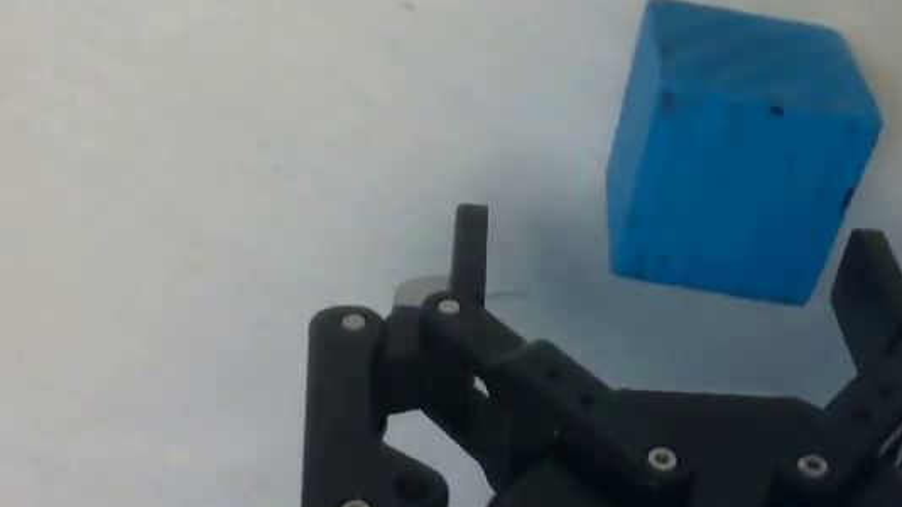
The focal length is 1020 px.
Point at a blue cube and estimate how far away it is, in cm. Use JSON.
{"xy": [738, 147], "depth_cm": 22.0}
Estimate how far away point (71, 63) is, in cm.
26.5
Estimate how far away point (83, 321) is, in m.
0.317
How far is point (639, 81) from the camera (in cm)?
24.3
